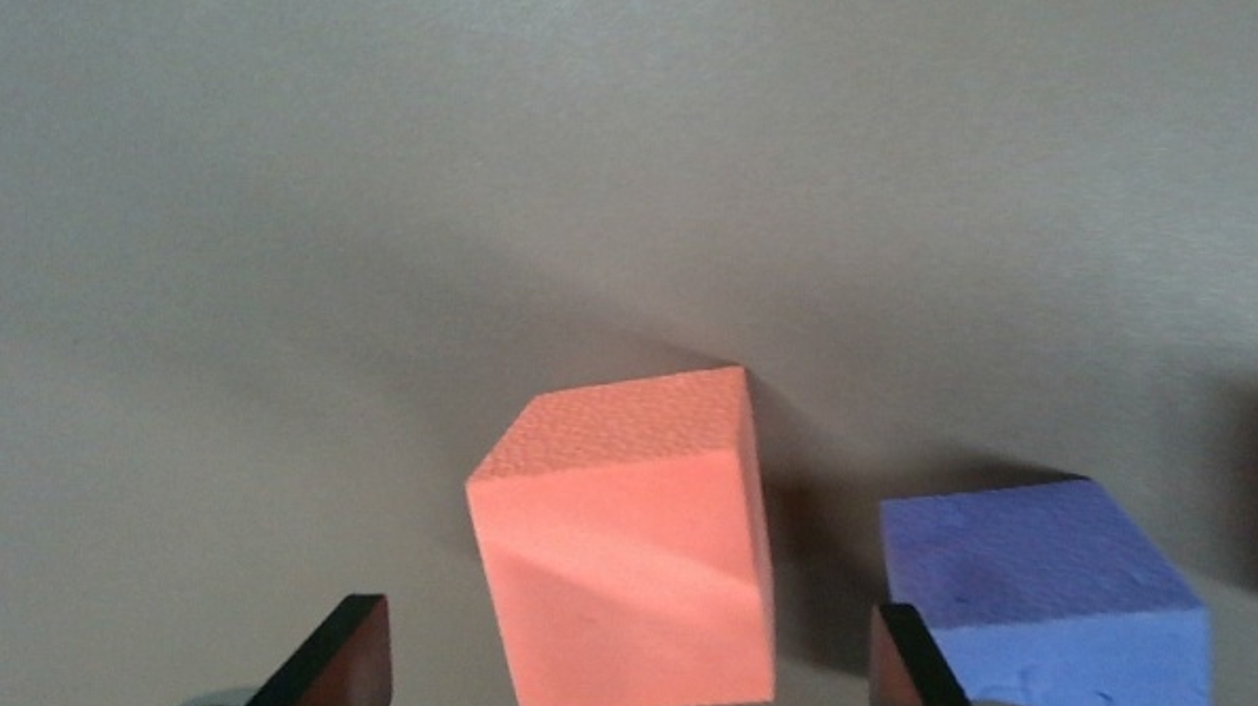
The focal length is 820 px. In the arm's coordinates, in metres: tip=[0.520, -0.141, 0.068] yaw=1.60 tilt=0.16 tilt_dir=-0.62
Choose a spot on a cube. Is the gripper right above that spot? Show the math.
Cube: at (626, 542)
Going straight down, the gripper lands at: (640, 610)
Offset right in the image ≈ -0.003 m
Offset up in the image ≈ 0.015 m
Image right, in the arm's axes = (cos(yaw), sin(yaw)) = (cos(1.60), sin(1.60)) = (-0.029, 1.000)
Image up, in the arm's axes = (-sin(yaw), cos(yaw)) = (-1.000, -0.029)
Move = offset right × image right + offset up × image up = -0.003 × (-0.029, 1.000) + 0.015 × (-1.000, -0.029) = (-0.015, -0.003) m
New position = tip + move = (0.520, -0.141) + (-0.015, -0.003) = (0.505, -0.144) m
Distance to move = √((-0.015)² + (-0.003)²) = 0.015 m
Lined up (within 0.02 m)? 0.015 < 0.02, so yes
